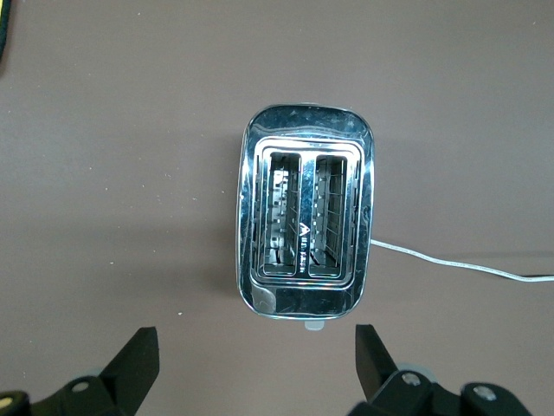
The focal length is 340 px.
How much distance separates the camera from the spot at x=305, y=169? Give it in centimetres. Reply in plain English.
Along the camera's viewing axis, the spot at x=305, y=169 is 38 centimetres out.
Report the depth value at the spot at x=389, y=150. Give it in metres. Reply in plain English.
The depth of the spot at x=389, y=150 is 0.56 metres.
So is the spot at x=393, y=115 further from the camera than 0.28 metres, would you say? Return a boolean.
true
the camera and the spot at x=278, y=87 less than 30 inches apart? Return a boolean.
true
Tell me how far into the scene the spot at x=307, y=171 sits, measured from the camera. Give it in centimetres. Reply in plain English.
The spot at x=307, y=171 sits 38 centimetres from the camera.
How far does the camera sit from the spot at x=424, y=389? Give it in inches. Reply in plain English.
Looking through the camera, the spot at x=424, y=389 is about 4 inches away.
